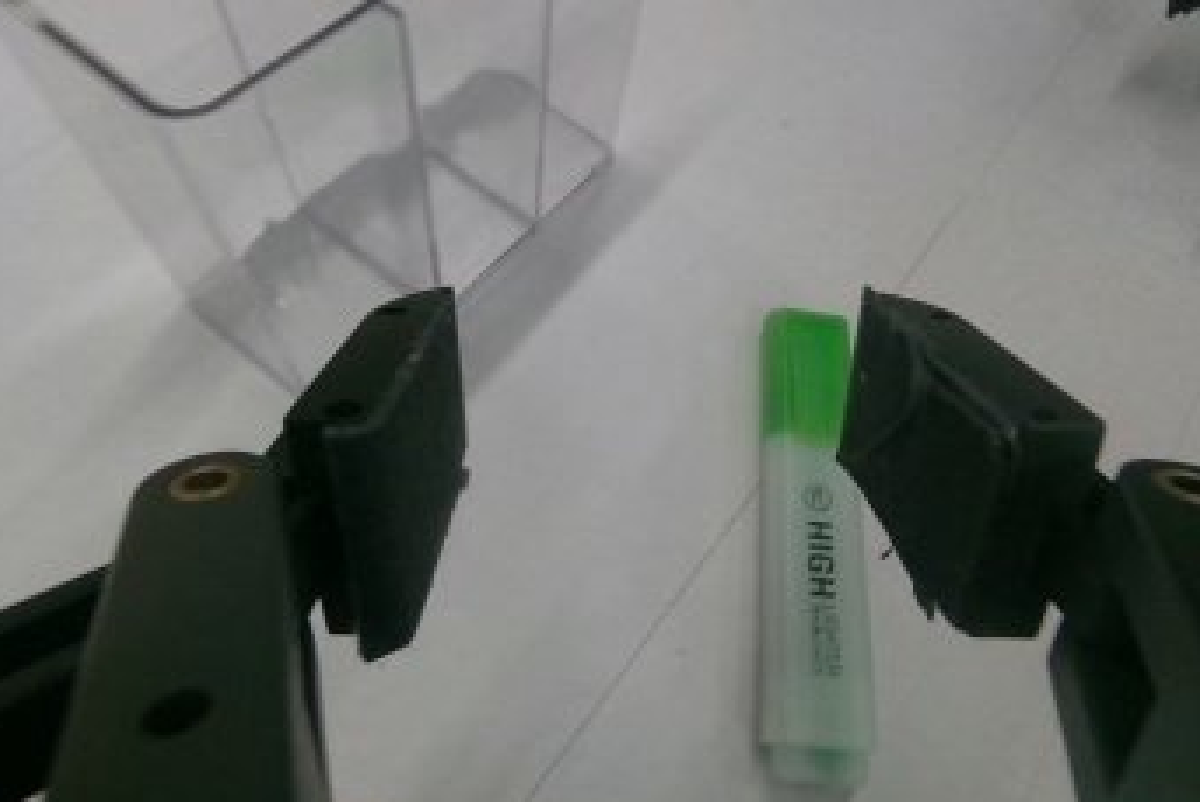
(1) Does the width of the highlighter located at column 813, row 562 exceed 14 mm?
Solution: yes
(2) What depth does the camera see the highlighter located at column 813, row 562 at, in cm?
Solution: approximately 18.1 cm
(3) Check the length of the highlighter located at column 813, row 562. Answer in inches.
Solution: approximately 4.7 in
